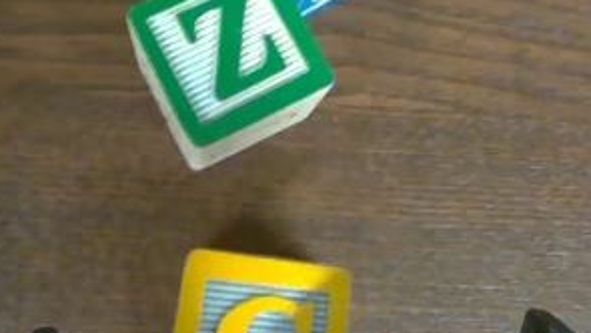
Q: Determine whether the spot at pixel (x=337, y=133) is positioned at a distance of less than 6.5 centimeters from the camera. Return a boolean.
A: False
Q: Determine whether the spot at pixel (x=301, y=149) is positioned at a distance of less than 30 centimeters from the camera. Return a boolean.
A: True
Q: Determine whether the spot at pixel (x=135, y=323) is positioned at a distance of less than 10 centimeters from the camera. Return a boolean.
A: False
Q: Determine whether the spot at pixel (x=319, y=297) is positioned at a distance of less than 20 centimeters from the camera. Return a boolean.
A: True
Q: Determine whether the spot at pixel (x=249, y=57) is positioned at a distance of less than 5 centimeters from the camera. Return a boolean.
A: False
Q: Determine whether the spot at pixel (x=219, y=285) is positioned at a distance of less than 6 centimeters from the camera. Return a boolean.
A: False
